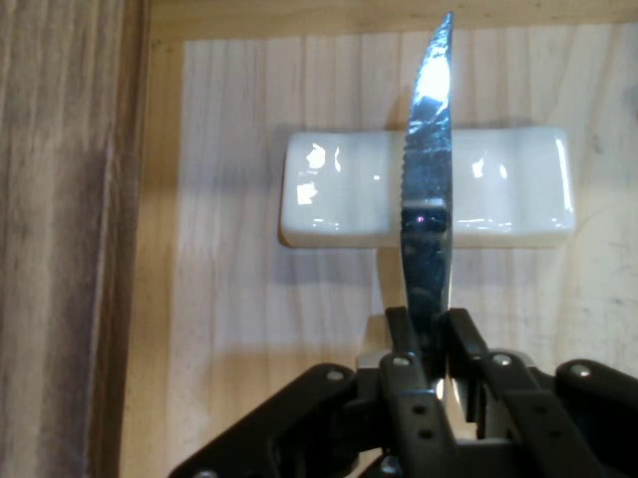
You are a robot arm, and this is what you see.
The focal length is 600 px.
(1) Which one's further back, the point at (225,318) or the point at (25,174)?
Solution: The point at (225,318).
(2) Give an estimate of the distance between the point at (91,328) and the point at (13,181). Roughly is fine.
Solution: About 40 mm.
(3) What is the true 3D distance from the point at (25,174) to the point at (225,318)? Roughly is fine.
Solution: About 114 mm.
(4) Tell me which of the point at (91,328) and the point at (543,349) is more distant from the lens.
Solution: The point at (543,349).
